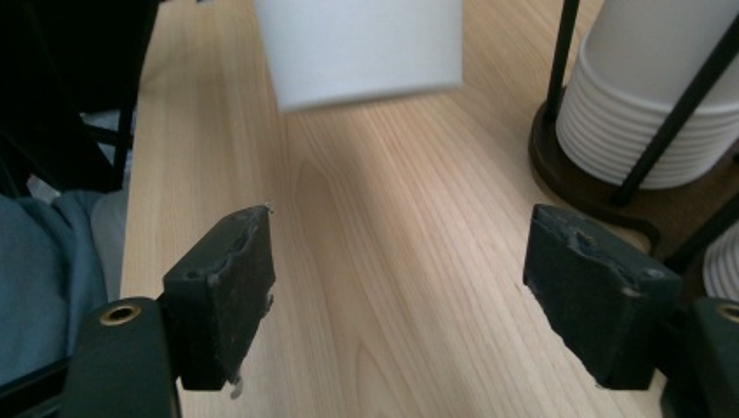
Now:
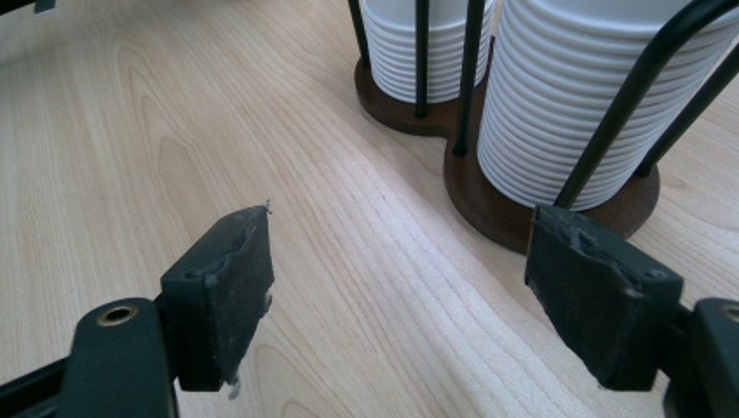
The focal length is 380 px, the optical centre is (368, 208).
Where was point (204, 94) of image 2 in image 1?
[350, 118]
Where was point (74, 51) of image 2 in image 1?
[228, 49]
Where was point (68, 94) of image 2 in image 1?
[218, 95]
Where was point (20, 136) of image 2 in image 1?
[171, 132]
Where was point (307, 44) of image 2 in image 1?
[469, 75]
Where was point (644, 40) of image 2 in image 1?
out of view
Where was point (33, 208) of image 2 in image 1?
[174, 212]
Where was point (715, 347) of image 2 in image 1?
on the gripper
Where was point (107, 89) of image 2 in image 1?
[253, 95]
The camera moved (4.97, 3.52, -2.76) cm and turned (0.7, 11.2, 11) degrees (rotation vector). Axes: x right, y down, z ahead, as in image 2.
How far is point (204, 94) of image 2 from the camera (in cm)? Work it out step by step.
Match in image 1: (350, 118)
Lens distortion: small
Without the rotation = (350, 118) rotated by (-0.7, -11.2, -11) degrees = (257, 132)
Parallax in x = 257 - 204 = 53 px
Pixels from centre = 257 - 368 = -111 px
Depth = (focal length * move right - pixels from centre * move ahead) / parallax = (380 * 4.97 - (-111) * (-2.76)) / 53 = (1888.6 - 306.36) / 53 = 1582.24 / 53 = 29.9 cm
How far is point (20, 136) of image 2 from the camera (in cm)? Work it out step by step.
Match in image 1: (171, 132)
Lens distortion: small
Without the rotation = (171, 132) rotated by (-0.7, -11.2, -11) degrees = (53, 179)
Parallax in y = 179 - 136 = 43 px
Pixels from centre = 179 - 208 = -29 px
Depth = (focal length * move down - pixels from centre * move ahead) / parallax = (380 * 3.52 - (-29) * (-2.76)) / 43 = (1337.6 - 80.04) / 43 = 1257.56 / 43 = 29.2 cm
